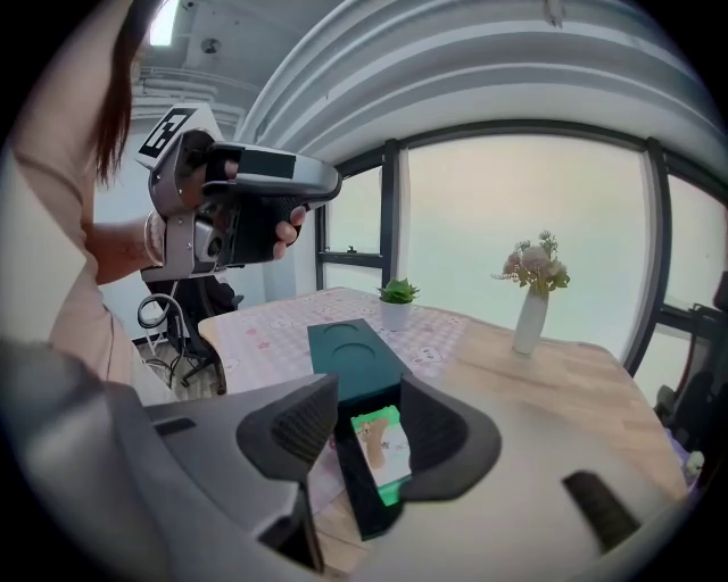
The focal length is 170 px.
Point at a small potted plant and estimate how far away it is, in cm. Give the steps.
Position in the image: (395, 298)
Edges: (380, 306), (411, 303)
Size in the image = √((411 - 380)² + (306 - 303)²) = 31 px
True size ≈ 9.4 cm
Depth = focal length × true size / size in the image = 170 × 9.4 / 31 = 51.5 cm
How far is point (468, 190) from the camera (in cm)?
86.7
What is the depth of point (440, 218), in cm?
102.2
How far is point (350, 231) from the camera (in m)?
1.55
